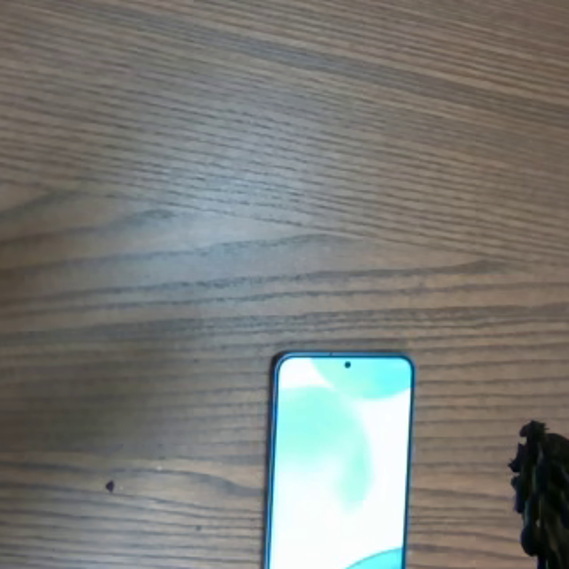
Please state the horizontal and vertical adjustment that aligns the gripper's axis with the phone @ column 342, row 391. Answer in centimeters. 4.6 cm right, then 11.6 cm down
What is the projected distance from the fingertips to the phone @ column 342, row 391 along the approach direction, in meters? ~0.157 m
